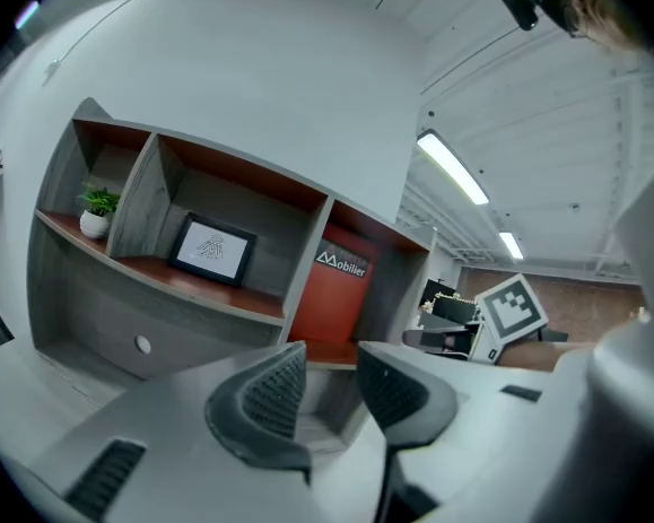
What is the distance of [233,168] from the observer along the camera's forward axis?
0.827ft

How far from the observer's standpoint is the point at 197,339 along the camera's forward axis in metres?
0.316

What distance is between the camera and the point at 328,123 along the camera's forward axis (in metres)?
0.385

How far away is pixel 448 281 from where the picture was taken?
4.368 m

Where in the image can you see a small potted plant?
[98,209]

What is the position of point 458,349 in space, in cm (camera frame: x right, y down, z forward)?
(15.9, 10.9, 16.4)

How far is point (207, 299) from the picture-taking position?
8.32 inches

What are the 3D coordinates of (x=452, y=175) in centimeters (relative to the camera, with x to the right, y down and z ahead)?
(129.6, -89.2, 141.1)

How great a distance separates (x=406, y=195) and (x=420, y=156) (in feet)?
3.181

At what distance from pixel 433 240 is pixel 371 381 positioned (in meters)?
0.358

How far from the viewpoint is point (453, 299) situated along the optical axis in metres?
1.946

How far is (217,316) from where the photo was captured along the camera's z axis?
0.328 meters

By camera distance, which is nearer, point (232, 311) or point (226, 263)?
point (232, 311)

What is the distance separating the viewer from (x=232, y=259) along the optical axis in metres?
0.319

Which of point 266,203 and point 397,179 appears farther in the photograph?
point 397,179

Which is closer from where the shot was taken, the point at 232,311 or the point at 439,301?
the point at 232,311

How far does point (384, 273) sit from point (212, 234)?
41.9 cm

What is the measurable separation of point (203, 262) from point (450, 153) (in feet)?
6.146
